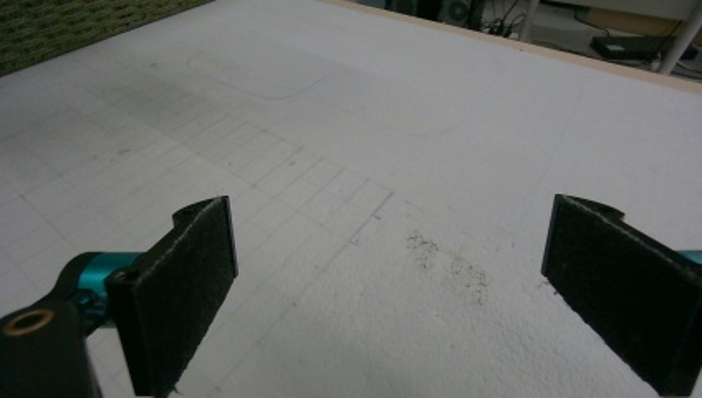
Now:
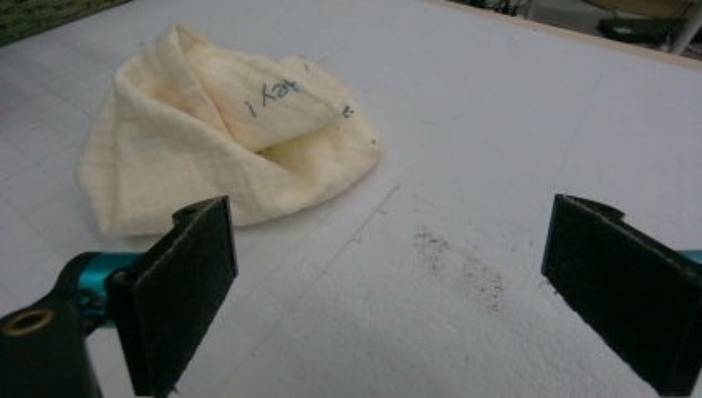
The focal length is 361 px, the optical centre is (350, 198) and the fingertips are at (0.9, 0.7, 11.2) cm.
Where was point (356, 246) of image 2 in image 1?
[353, 247]
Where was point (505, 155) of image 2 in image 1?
[491, 165]
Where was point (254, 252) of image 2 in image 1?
[258, 253]
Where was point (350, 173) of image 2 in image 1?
[347, 182]
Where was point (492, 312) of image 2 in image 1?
[476, 306]
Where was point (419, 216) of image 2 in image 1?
[411, 220]
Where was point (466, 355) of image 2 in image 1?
[452, 343]
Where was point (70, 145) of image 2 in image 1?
[90, 158]
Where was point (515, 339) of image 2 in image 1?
[497, 329]
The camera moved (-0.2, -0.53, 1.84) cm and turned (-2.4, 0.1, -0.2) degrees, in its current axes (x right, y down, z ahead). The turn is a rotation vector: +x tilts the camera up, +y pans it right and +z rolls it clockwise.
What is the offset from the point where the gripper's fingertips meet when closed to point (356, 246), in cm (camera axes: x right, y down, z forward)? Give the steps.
Same point in image 1: (353, 247)
Lens distortion: small
With the camera's turn undone = (353, 247) rotated by (2.4, -0.1, 0.2) degrees = (352, 232)
Parallax in y = 232 - 246 = -14 px
Pixels from centre = 232 - 198 = 34 px
Depth = (focal length * move down - pixels from centre * move ahead) / parallax = (361 * (-0.53) - 34 * 1.84) / (-14) = (-191.33 - 62.56) / (-14) = -253.89 / (-14) = 18.1 cm
Right of the camera = (x - centre x) * depth / focal length = (356 - 350) * 18.1 / 361 = 0.3 cm
Down from the camera = (y - centre y) * depth / focal length = (246 - 198) * 18.1 / 361 = 2.4 cm
Offset = (right, down, depth) - fingertips = (0.3, 2.4, 18.1) - (0.9, 0.7, 11.2) = (-0.6, 1.7, 6.9) cm
Between the fingers? no
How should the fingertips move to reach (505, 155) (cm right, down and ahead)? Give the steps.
Same point in image 1: (491, 165)
Lens distortion: small
With the camera's turn undone = (491, 165) rotated by (2.4, -0.1, 0.2) degrees = (491, 150)
Parallax in x = 491 - 505 = -14 px
Pixels from centre = 491 - 350 = 141 px
Depth = (focal length * move right - pixels from centre * move ahead) / parallax = (361 * (-0.2) - 141 * 1.84) / (-14) = (-72.2 - 259.44) / (-14) = -331.64 / (-14) = 23.7 cm
Right of the camera = (x - centre x) * depth / focal length = (505 - 350) * 23.7 / 361 = 10.2 cm
Down from the camera = (y - centre y) * depth / focal length = (155 - 198) * 23.7 / 361 = -2.8 cm
Offset = (right, down, depth) - fingertips = (10.2, -2.8, 23.7) - (0.9, 0.7, 11.2) = (9.3, -3.5, 12.5) cm
Between the fingers? no
